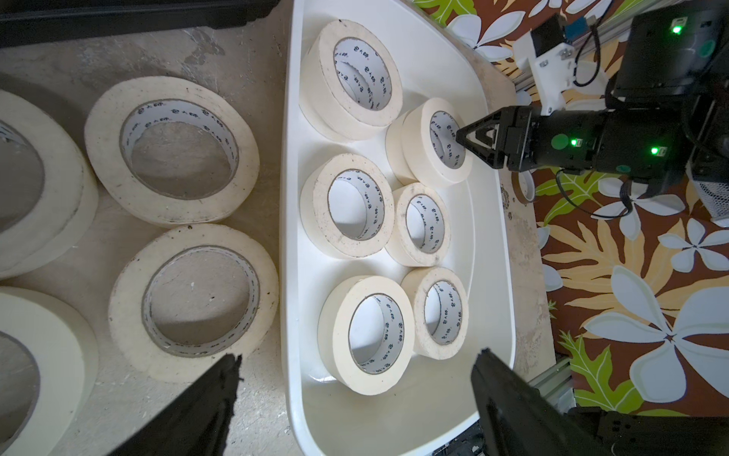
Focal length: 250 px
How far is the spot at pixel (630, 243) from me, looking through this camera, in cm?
around 58.3 centimetres

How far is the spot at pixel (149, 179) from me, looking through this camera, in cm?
around 22.2 centimetres

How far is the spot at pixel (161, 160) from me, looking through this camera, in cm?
around 22.9 centimetres

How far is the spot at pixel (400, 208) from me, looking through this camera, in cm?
around 33.6 centimetres

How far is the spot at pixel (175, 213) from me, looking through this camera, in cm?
around 20.0 centimetres

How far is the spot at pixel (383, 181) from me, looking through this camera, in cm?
around 32.6 centimetres

